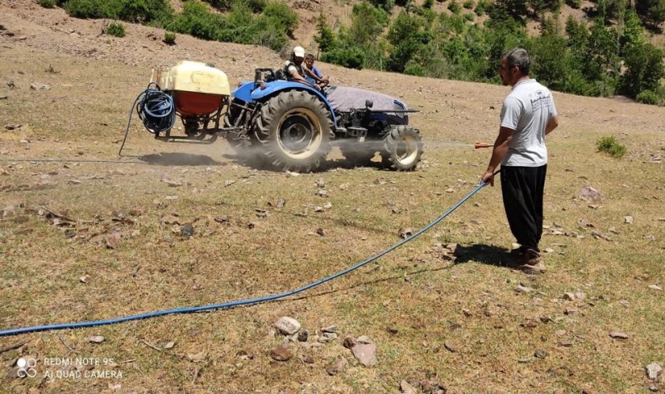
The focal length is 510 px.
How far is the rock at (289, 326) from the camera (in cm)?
337.1
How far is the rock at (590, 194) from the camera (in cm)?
732.0
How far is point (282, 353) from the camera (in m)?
3.09
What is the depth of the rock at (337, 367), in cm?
304.1
